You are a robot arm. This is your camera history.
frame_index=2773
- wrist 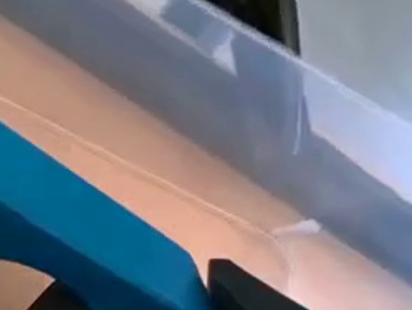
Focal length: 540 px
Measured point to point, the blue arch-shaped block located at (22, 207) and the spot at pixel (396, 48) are 62.3 in apart.
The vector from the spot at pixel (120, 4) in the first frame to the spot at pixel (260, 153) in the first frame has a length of 2.8 in.
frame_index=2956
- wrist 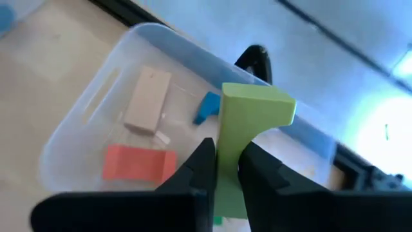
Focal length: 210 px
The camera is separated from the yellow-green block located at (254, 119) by 3.3 in.
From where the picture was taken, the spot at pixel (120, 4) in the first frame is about 7.1 in away.
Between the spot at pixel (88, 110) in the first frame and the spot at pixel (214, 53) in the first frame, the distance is 1.8 in.
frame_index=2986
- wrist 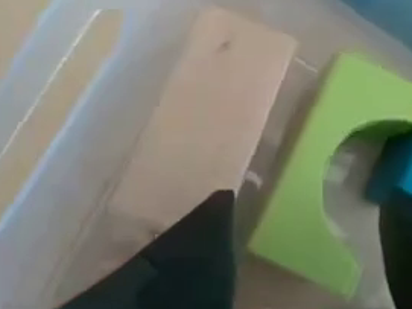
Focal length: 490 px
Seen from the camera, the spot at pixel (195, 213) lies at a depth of 3.6 in.
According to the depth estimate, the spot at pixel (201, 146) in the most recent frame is 5.1 in from the camera.
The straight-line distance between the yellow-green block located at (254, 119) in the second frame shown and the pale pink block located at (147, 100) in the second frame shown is 5.4 in.
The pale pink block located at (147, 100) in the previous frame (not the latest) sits 7.8 in from the camera.
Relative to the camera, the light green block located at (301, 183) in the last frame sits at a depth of 4.9 in.
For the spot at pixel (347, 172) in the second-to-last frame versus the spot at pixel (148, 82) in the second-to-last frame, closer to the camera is the spot at pixel (148, 82) in the second-to-last frame.
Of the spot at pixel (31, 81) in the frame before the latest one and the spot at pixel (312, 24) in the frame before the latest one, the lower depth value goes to the spot at pixel (31, 81) in the frame before the latest one.
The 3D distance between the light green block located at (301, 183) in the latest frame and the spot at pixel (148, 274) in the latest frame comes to 2.6 in.
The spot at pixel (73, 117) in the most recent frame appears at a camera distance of 6.4 in.
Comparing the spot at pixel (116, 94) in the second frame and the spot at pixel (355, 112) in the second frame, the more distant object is the spot at pixel (355, 112) in the second frame.
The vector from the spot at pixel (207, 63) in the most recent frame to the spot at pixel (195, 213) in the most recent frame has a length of 2.1 in.
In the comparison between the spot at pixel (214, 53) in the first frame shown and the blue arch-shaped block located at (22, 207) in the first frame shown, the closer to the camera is the blue arch-shaped block located at (22, 207) in the first frame shown.
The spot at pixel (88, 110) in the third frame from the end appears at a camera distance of 7.4 in.
